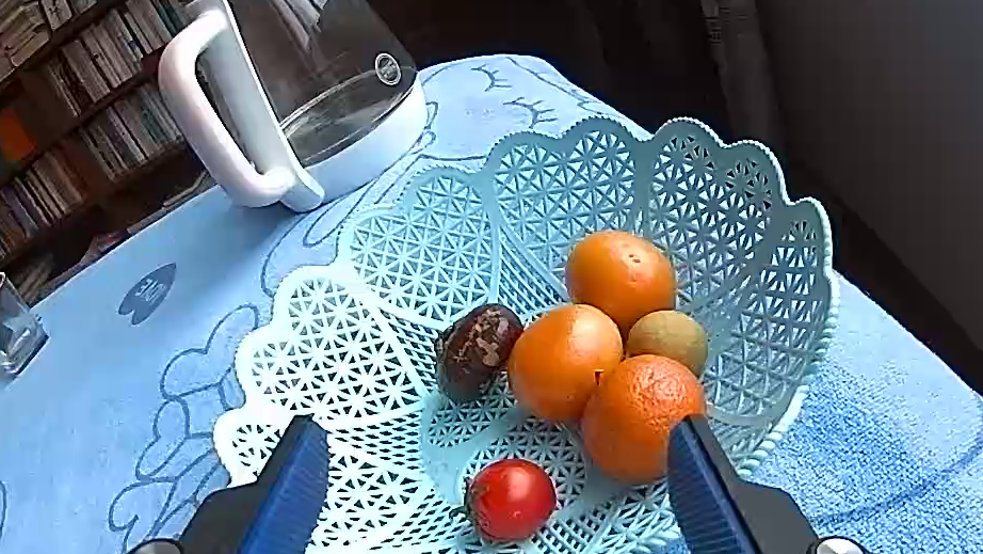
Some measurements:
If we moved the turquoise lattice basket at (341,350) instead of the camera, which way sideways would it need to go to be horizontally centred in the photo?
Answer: Right.
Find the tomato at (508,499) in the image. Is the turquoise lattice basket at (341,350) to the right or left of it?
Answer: Left.
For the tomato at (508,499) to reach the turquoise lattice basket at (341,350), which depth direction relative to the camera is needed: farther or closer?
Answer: Farther.
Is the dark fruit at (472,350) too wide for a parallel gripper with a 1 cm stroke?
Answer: Yes.
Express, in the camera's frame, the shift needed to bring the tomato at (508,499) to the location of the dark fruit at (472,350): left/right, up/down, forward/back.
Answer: Left 1.1 cm, then up 3.8 cm, then forward 4.7 cm.
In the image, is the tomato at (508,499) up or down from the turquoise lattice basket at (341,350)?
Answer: Down.
